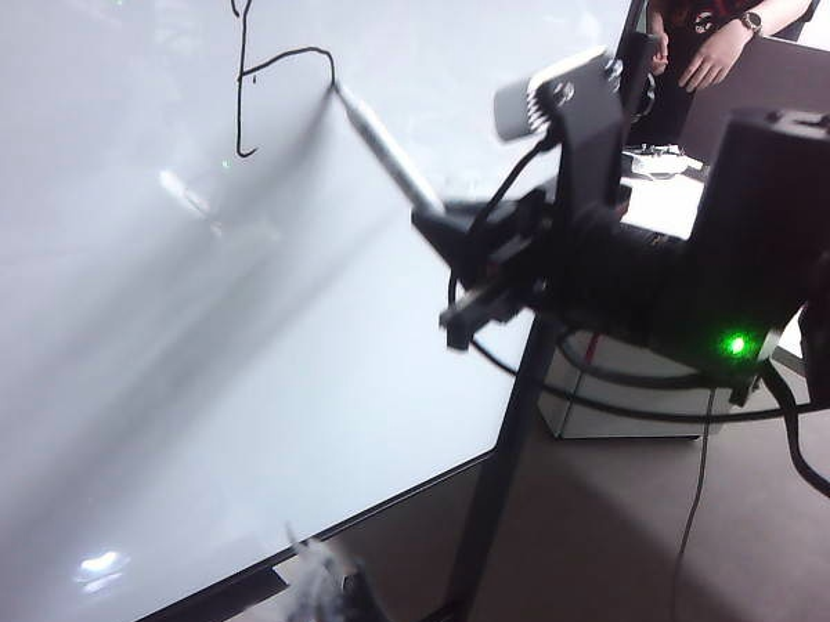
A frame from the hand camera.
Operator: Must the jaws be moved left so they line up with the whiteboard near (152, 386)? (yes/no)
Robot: yes
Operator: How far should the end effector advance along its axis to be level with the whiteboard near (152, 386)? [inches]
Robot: 11.5
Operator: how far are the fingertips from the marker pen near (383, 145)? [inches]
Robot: 15.2
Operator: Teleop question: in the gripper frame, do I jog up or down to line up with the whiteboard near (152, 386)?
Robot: down
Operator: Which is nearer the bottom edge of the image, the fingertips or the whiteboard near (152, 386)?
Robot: the fingertips
